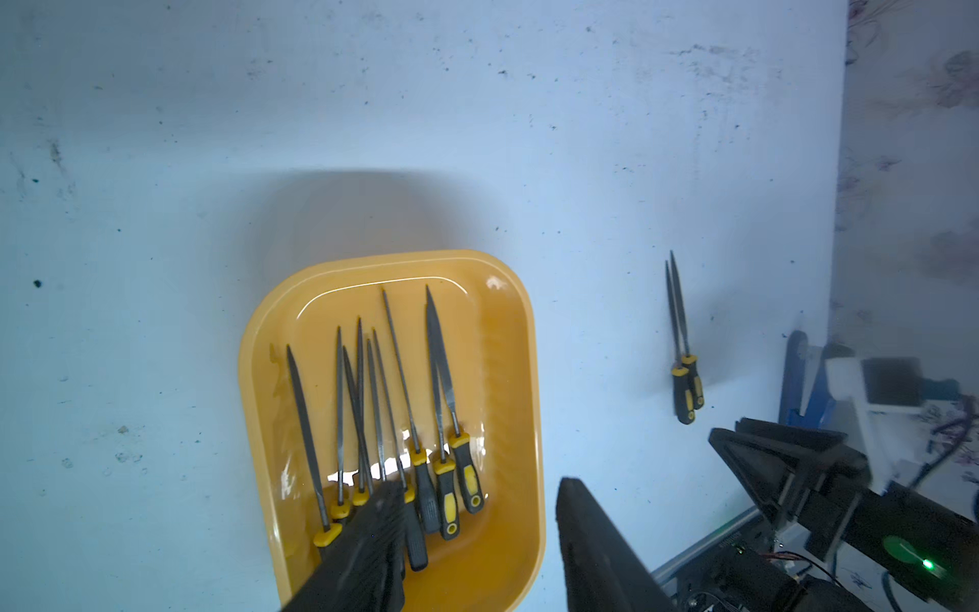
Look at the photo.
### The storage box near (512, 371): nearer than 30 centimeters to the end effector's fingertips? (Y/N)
Y.

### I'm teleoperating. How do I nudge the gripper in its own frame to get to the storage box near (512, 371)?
Right 2.1 centimeters / down 6.9 centimeters / forward 14.2 centimeters.

